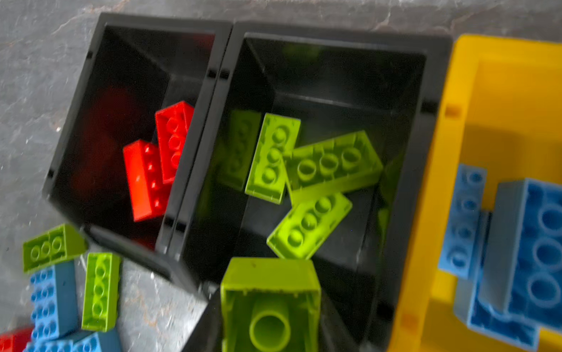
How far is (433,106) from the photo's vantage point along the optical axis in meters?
0.112

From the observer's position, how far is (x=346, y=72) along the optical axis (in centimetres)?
14.9

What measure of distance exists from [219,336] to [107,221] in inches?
7.74

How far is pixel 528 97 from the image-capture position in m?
0.125

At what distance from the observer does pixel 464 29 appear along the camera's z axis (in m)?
0.185

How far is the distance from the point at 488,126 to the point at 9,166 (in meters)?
0.526

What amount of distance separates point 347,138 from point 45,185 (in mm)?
225

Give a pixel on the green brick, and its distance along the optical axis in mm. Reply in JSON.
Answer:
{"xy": [270, 315], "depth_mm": 77}

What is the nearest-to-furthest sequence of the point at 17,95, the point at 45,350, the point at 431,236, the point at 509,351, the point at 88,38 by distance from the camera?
the point at 431,236
the point at 509,351
the point at 45,350
the point at 88,38
the point at 17,95

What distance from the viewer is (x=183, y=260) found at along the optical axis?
0.138 m

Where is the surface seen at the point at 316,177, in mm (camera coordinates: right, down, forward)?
(24, 1, 166)

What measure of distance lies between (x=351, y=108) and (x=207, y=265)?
0.157 metres

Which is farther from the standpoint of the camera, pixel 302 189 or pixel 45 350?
pixel 45 350

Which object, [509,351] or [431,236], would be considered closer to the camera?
[431,236]

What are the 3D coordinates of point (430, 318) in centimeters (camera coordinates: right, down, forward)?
(9.8, 8.7, 16.7)

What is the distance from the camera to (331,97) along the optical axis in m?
0.193

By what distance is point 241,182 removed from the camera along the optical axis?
0.188m

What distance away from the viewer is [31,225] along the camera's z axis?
28.2 centimetres
